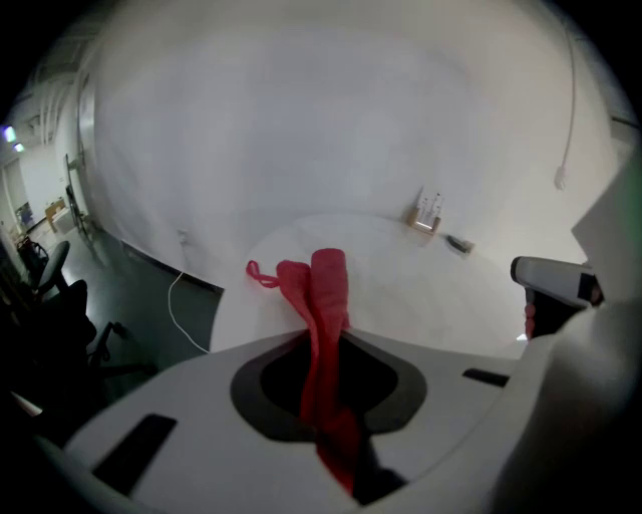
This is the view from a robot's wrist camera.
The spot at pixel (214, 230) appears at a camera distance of 58.0 centimeters.
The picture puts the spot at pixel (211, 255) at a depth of 67.1 centimeters.
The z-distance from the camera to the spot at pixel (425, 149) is 33.1 centimeters.
